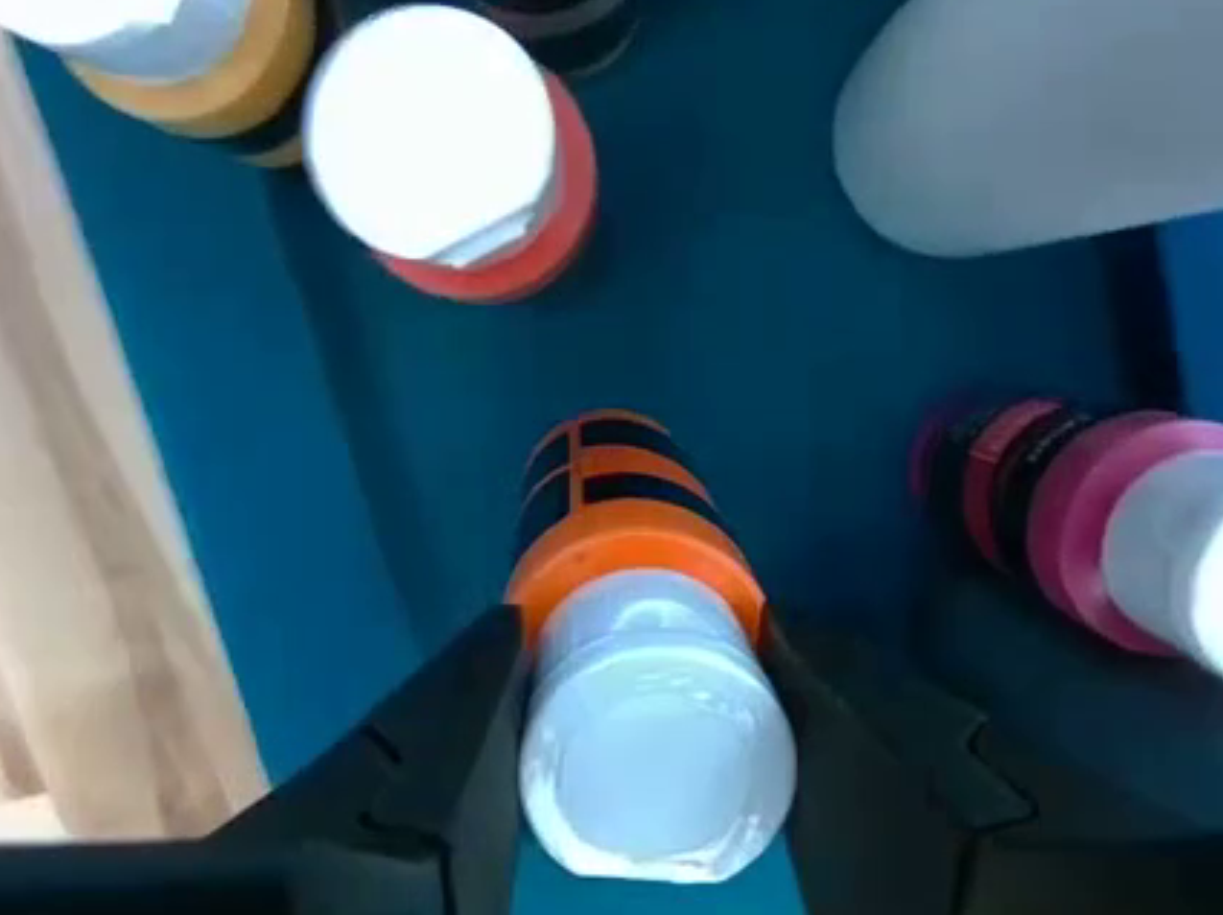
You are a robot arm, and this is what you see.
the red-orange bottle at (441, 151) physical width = 2.6 cm.
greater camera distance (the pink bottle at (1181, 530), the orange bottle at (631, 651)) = The pink bottle.
